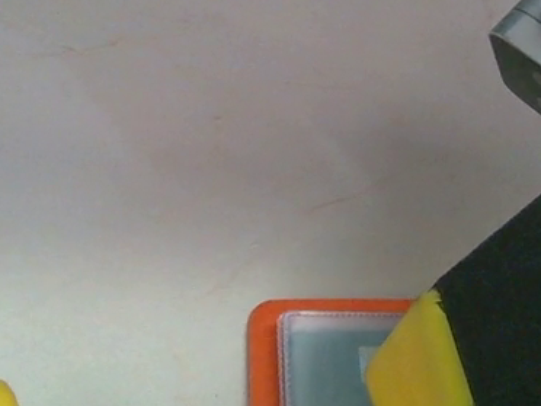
the spot at <9, 341> to the spot at <522, 400> depth separation (cm): 5.6
measured depth of the spot at <261, 399> (cm): 16.9
point-to-point distance the spot at <371, 304>–the spot at <93, 296> (cm): 8.8
point-to-point distance the spot at <134, 172>–the spot at <9, 341> (cm): 6.0
depth at the spot at <371, 304> (cm): 19.0
range to the spot at <134, 172> (cm): 18.1
